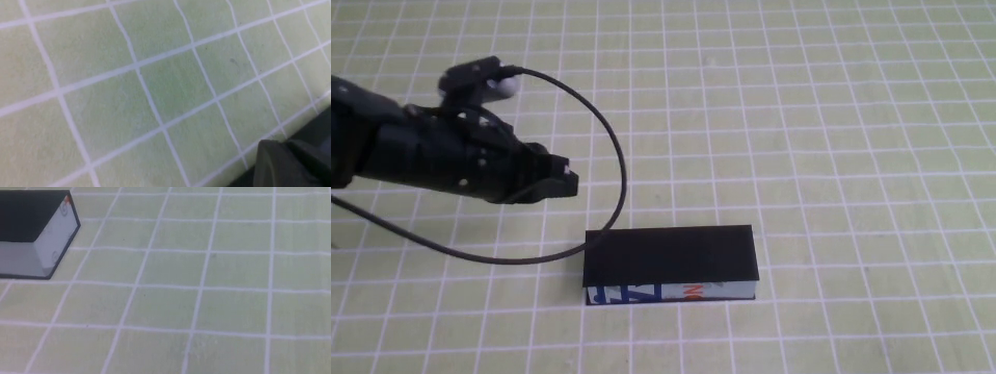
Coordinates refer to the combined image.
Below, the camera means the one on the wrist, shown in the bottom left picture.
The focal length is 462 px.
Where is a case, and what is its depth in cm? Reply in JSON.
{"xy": [7, 223], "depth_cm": 35.2}
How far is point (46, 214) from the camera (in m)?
0.355
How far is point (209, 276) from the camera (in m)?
0.345
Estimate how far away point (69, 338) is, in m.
0.311
